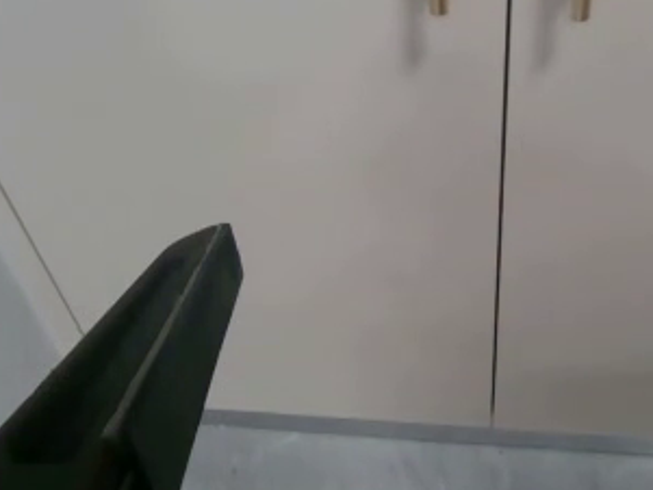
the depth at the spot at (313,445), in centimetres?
Depth: 90.4 cm.
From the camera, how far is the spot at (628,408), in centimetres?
The depth is 67.6 cm.
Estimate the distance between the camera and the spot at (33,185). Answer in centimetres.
That's 60.4 cm.
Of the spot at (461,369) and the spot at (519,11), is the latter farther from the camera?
no
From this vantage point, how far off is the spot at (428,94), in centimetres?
Roughly 47.8 cm from the viewpoint.
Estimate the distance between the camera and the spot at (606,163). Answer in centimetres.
About 48.4 cm from the camera.
